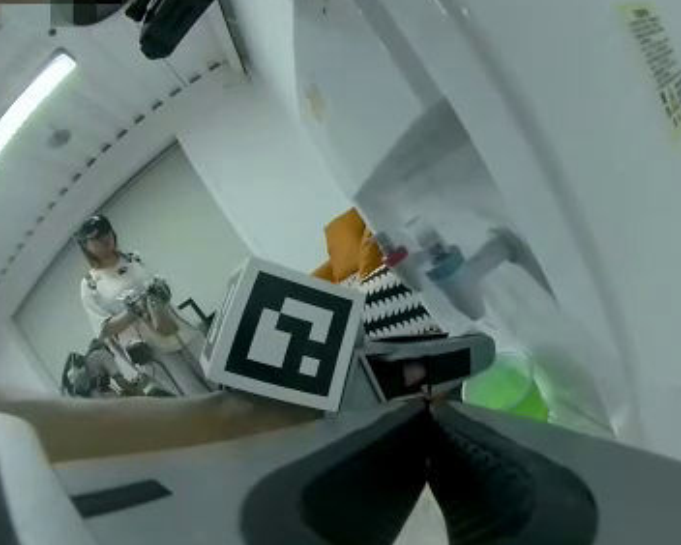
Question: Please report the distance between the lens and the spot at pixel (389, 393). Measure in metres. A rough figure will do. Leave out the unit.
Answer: 0.17

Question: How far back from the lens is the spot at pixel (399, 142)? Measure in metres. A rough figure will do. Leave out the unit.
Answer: 0.13

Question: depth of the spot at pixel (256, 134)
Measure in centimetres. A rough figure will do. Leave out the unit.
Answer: 280

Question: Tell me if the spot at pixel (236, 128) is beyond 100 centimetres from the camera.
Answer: yes

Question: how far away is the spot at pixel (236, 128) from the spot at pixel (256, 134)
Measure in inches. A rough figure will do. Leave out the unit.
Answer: 9

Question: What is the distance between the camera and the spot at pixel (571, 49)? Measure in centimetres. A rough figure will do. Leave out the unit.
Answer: 6

